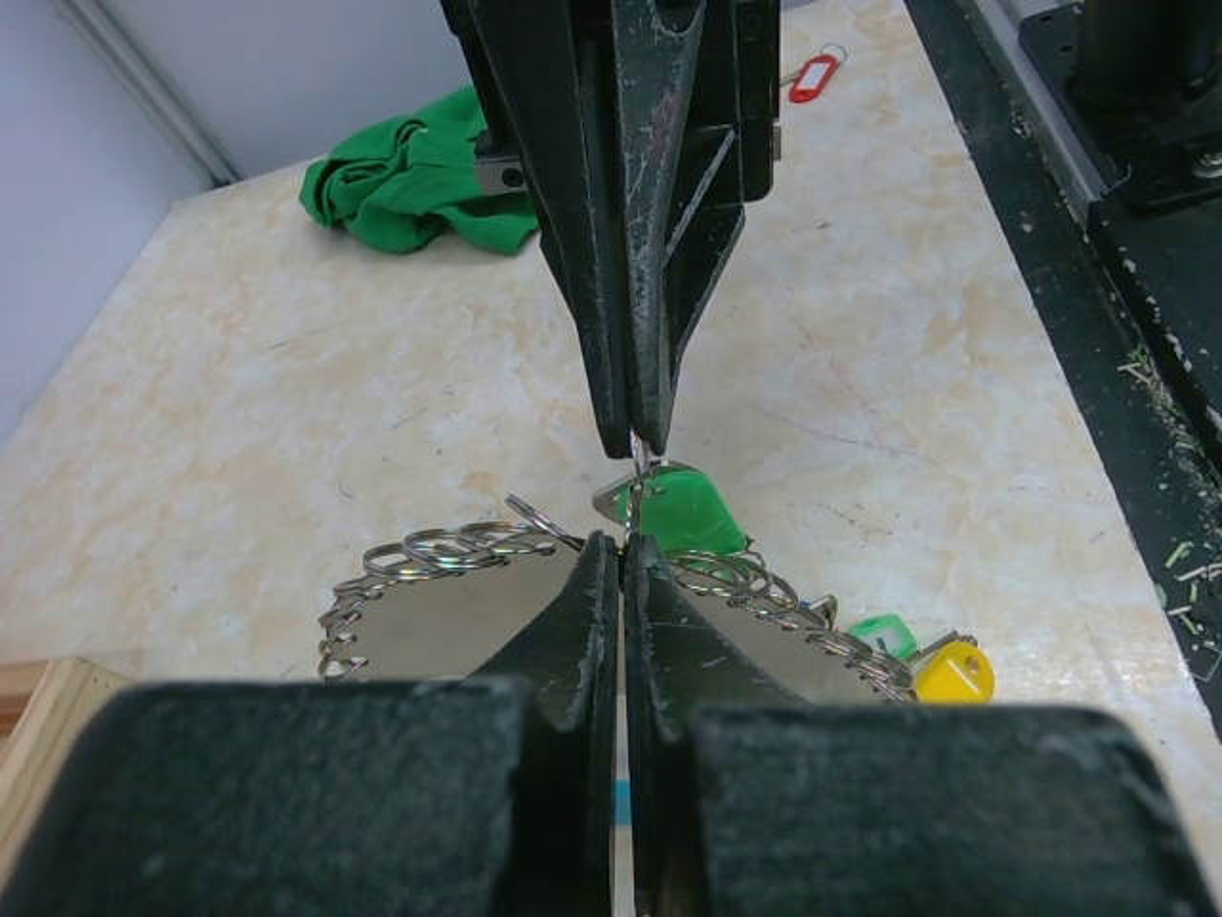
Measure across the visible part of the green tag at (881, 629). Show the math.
Physical size ~ 2.0 cm
Opposite edges: (861, 621), (915, 644)
Apparent size = sqrt((915 - 861)**2 + (644 - 621)**2) = 59 px
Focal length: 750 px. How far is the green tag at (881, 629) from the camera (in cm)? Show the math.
Depth = focal length * physical size / apparent size = 750 * 2.0 / 59 = 25.4 cm
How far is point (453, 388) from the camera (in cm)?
43.8
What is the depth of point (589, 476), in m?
0.365
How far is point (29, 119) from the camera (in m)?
0.627
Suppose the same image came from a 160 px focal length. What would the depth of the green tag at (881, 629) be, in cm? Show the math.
Depth = focal length * physical size / apparent size = 160 * 2.0 / 59 = 5.4 cm
